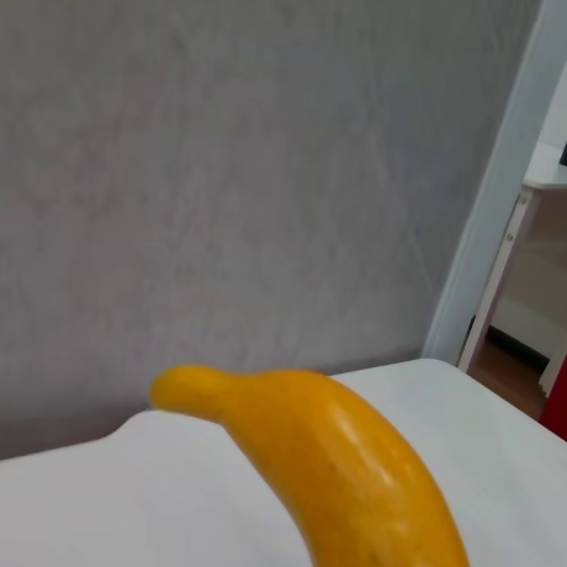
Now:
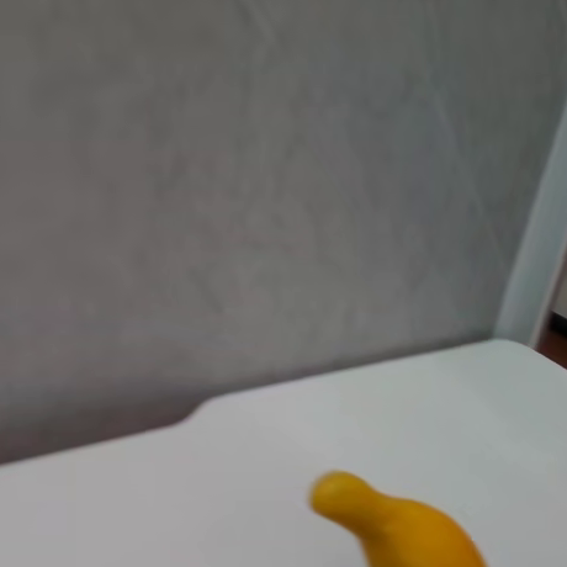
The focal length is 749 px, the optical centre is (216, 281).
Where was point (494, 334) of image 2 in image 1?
[423, 353]
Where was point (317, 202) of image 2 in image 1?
[248, 221]
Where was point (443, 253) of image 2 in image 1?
[373, 274]
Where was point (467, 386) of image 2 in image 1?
[391, 404]
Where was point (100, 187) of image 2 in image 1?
[26, 201]
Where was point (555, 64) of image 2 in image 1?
[485, 95]
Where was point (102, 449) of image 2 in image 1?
[22, 462]
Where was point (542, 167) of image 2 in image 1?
[471, 193]
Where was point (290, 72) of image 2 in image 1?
[223, 93]
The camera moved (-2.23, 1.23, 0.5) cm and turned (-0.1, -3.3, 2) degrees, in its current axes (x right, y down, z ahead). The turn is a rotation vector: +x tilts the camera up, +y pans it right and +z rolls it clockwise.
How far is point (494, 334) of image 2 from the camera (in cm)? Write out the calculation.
Match in image 1: (423, 353)
Lens distortion: small
Without the rotation = (423, 353) rotated by (0.1, 3.3, -2) degrees = (473, 345)
Shift in x = 473 - 494 = -21 px
Pixels from centre = 473 - 216 = 257 px
Depth = (focal length · move right - pixels from centre · move ahead) / shift = (749 · (-2.23) - 257 · 0.5) / (-21) = (-1670.27 - 128.5) / (-21) = -1798.77 / (-21) = 85.7 cm
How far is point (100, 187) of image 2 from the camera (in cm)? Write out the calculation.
Match in image 1: (26, 201)
Lens distortion: small
Without the rotation = (26, 201) rotated by (0.1, 3.3, -2) degrees = (69, 207)
Shift in x = 69 - 100 = -31 px
Pixels from centre = 69 - 216 = -147 px
Depth = (focal length · move right - pixels from centre · move ahead) / shift = (749 · (-2.23) - (-147) · 0.5) / (-31) = (-1670.27 - (-73.5)) / (-31) = -1596.77 / (-31) = 51.5 cm
